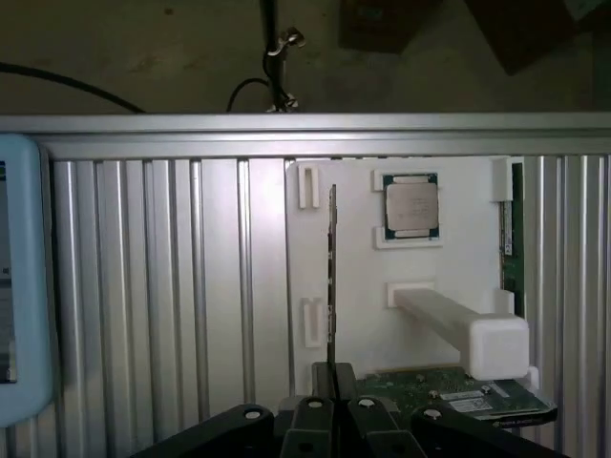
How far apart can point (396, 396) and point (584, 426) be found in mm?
209

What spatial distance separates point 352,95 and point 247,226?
97.5 cm

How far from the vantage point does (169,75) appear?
1153mm

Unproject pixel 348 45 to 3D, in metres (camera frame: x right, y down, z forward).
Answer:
(0.137, -0.585, 1.160)

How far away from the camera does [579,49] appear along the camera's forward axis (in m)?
1.222

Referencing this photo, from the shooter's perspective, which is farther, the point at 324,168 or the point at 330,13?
the point at 330,13

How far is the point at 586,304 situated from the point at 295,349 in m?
0.267

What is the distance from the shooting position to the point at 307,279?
1.041 feet

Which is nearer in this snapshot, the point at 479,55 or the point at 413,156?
the point at 413,156

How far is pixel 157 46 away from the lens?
3.787ft

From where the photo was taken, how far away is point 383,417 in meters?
0.099

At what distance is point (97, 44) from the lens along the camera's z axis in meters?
1.146

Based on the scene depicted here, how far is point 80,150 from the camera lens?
0.309 metres

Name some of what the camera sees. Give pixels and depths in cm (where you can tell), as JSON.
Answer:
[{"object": "white fixture", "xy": [353, 286], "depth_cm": 31.7}, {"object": "white post", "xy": [468, 335], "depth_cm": 18.2}, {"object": "labelled green card", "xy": [459, 393], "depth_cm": 27.2}, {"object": "processor chip", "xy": [412, 206], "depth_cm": 30.4}, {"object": "ram", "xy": [332, 276]}]

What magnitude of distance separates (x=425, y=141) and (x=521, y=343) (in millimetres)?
197

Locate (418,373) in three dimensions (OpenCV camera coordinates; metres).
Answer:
(0.093, 0.114, 0.304)

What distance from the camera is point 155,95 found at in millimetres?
1150

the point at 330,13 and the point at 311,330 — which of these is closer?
the point at 311,330
